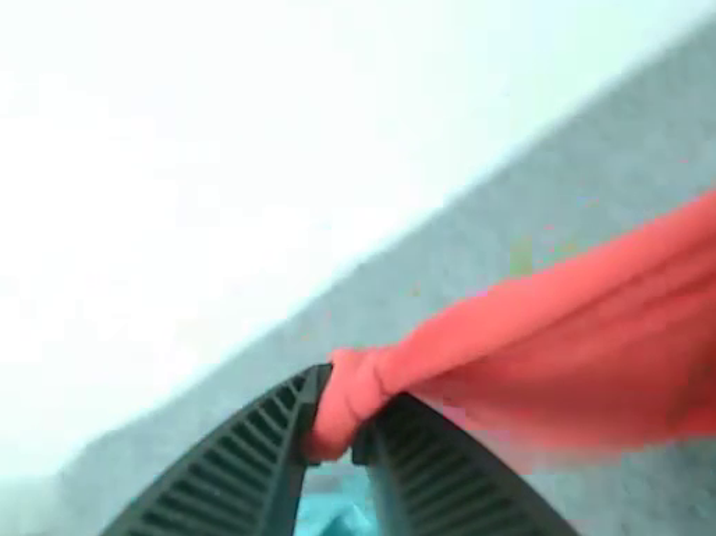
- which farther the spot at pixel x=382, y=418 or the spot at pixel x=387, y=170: the spot at pixel x=387, y=170
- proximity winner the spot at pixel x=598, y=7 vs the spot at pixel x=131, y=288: the spot at pixel x=598, y=7
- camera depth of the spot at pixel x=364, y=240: 54.4 cm
